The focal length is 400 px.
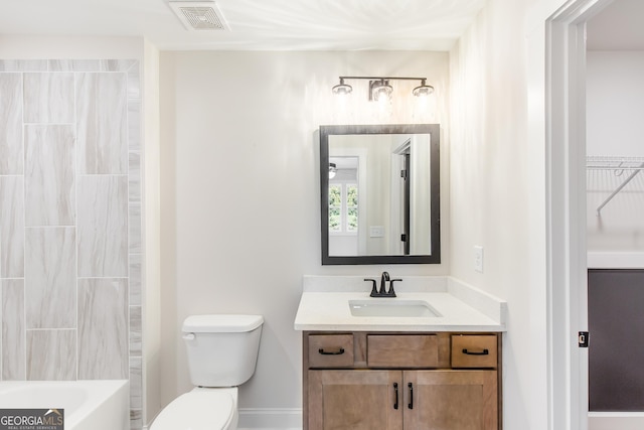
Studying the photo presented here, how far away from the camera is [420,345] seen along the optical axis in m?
1.75

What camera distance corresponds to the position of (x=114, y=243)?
227 centimetres

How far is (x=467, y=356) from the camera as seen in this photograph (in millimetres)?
1732

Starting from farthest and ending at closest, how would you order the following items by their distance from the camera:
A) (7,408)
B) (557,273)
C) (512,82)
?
(7,408) > (512,82) > (557,273)

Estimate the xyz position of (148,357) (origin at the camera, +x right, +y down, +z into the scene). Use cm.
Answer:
(-100, 82, 229)

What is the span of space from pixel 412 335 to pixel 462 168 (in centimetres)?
100

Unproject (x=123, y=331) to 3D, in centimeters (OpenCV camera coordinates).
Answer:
(-114, 67, 227)

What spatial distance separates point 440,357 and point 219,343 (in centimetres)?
117

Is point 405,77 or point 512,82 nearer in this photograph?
point 512,82

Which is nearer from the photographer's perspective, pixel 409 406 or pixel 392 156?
pixel 409 406

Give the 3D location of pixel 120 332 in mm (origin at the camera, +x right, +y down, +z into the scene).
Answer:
(-1152, 672, 2266)

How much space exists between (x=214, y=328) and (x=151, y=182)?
924mm

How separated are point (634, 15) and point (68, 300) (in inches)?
129

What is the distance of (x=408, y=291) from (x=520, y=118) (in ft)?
4.08

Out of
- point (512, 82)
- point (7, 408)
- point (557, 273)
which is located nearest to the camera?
point (557, 273)

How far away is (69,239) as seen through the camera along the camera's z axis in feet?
7.41

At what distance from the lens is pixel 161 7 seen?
195cm

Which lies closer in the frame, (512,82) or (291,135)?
(512,82)

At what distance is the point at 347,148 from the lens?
240cm

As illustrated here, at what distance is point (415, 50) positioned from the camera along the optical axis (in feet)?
8.02

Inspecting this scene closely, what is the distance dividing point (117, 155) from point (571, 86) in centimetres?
221

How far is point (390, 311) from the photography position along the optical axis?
225cm

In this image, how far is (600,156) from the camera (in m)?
2.22
